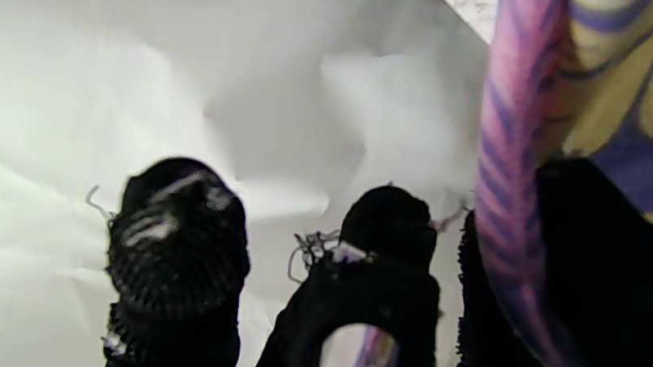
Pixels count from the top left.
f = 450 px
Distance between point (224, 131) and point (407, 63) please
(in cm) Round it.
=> Straight line: 35 cm.
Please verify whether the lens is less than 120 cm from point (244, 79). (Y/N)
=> Y
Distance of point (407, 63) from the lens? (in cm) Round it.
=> 77 cm, roughly.
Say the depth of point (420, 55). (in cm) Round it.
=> It's about 78 cm away.
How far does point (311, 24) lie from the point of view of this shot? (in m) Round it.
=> Maybe 0.64 m.
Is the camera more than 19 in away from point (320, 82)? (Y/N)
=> Y
